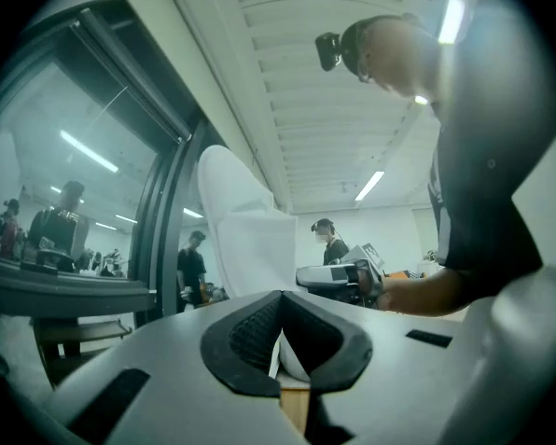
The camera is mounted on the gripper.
Query: What distance is there between point x=329, y=102 and point x=312, y=200?
Options: 2.62 m | 1.35 m
Result: 2.62 m
Query: What's the range from the camera to point x=321, y=319?
Options: 0.14 m | 0.07 m
Result: 0.07 m
Query: Point x=329, y=102 is how far from the camera?
Options: 0.64 m | 1.32 m | 0.31 m | 2.75 m
Result: 1.32 m
Query: What's the z-distance of point x=362, y=193 from the camera?
Options: 2.77 m | 5.73 m
Result: 2.77 m
Query: Is point x=312, y=200 nearer the camera than point x=158, y=180 is?
Options: No | Yes
Result: No
Query: Range to point x=353, y=177?
Options: 2.77 m | 1.70 m
Result: 2.77 m
Query: Is distance camera to point x=402, y=243 smaller than 2 m?
Options: No | Yes
Result: No
Query: Say how far point x=321, y=319 is from point x=158, y=180.
Options: 1.42 m | 0.80 m
Result: 0.80 m
